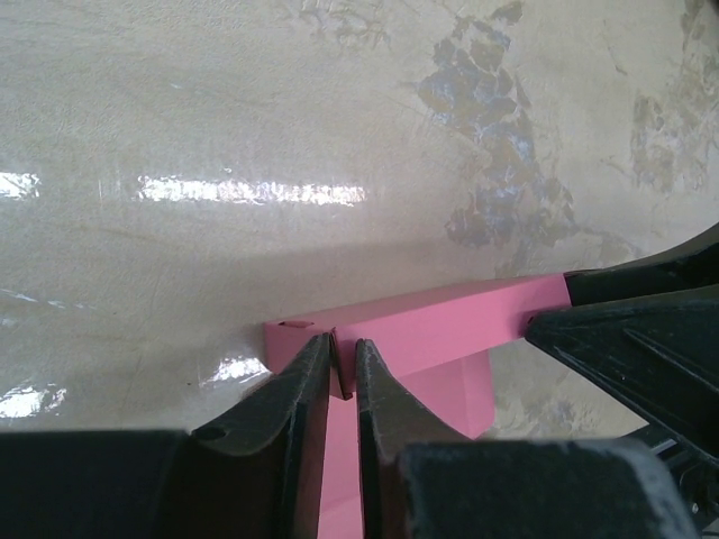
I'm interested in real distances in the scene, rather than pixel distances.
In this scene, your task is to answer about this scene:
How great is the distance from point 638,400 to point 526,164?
18.4 centimetres

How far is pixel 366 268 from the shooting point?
9.55 inches

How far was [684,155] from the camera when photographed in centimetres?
41.5

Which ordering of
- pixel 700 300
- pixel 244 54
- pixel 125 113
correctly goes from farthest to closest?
1. pixel 244 54
2. pixel 125 113
3. pixel 700 300

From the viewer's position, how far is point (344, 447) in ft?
0.77

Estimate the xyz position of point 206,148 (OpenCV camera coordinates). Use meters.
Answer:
(-0.073, -0.057, 0.198)

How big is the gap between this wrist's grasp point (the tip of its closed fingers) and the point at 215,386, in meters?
0.09

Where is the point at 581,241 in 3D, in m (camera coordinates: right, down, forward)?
(0.167, -0.024, 0.339)

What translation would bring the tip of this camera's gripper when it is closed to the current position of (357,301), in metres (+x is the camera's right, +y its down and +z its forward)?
(0.003, -0.009, 0.093)

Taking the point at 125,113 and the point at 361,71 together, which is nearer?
the point at 125,113

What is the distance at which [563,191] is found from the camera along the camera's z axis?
0.33m

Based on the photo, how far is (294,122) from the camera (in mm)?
219

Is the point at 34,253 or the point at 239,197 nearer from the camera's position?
the point at 34,253

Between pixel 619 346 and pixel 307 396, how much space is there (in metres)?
0.14

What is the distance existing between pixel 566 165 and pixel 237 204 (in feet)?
0.81

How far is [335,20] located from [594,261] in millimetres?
264

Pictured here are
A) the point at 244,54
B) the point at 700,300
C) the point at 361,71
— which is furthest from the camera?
the point at 361,71

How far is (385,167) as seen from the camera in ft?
0.81

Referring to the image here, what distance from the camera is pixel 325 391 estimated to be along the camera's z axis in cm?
13.0

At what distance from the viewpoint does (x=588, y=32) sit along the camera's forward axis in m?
0.34

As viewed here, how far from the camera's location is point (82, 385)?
0.18m

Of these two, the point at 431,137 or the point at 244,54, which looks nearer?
the point at 244,54

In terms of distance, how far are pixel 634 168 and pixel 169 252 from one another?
373 millimetres

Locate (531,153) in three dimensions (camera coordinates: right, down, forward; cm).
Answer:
(11.6, -8.4, 30.7)

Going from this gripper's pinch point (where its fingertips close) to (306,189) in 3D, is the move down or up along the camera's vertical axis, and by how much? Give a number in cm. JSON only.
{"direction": "up", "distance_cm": 6.7}

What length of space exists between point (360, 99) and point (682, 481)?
46.2 centimetres

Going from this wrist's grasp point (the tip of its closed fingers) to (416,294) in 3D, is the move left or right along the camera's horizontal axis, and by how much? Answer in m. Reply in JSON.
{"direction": "right", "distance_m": 0.035}
